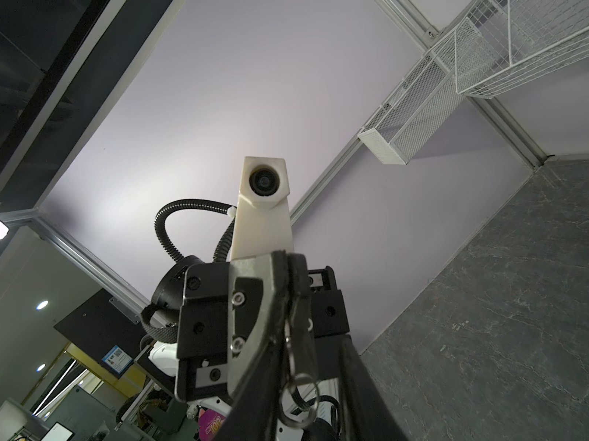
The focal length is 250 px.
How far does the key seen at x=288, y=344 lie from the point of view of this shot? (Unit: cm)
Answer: 8.9 centimetres.
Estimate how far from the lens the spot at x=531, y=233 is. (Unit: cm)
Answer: 48.6 centimetres.
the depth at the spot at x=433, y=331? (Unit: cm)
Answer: 53.7 centimetres.
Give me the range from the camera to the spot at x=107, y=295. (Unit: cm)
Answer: 82.8 centimetres.
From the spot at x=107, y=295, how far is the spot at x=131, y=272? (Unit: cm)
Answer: 16.1 centimetres.
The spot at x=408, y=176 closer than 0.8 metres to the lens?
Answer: Yes.
